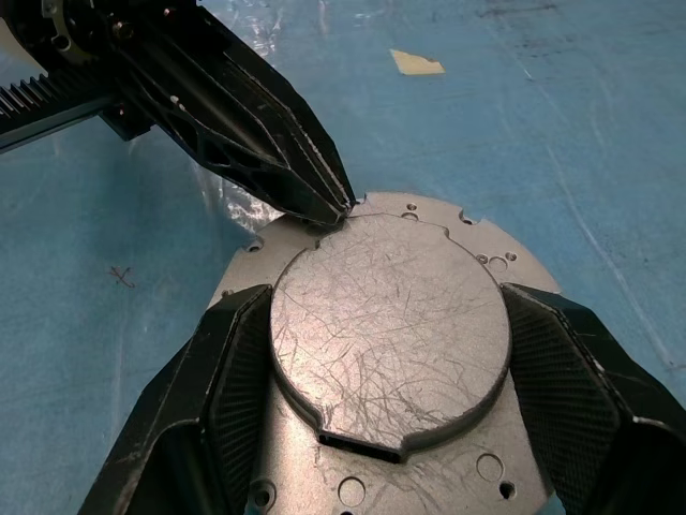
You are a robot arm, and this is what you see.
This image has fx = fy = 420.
Query: Give me the depth of point x=133, y=342. (Unit: mm)
Result: 141 millimetres.
Query: what is distance of point x=572, y=414 to the camera
(Unit: mm)
Result: 70 millimetres.
Query: Estimate the distance from the camera to point x=357, y=455. (Unit: mm)
Result: 80 millimetres.
Query: Which of the two, point x=495, y=237 or point x=402, y=449, is further from the camera?
Result: Point x=495, y=237.
Query: How far does point x=124, y=35 lie from the point of view of this shot? (Unit: mm)
Result: 105 millimetres.
Query: Could you estimate how far point x=451, y=299 is from the camera? (Unit: mm)
Result: 96 millimetres.
